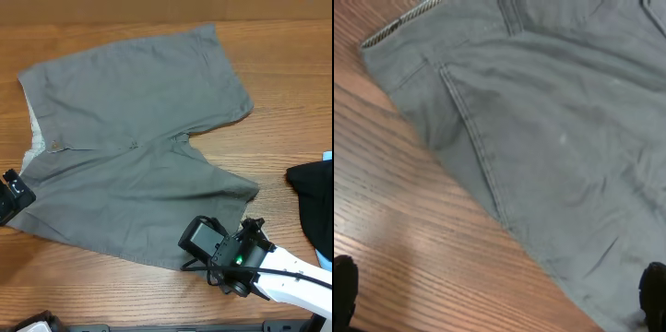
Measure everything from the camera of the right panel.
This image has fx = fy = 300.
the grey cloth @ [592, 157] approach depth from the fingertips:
19 cm
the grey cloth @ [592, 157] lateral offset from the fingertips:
right: 9 cm
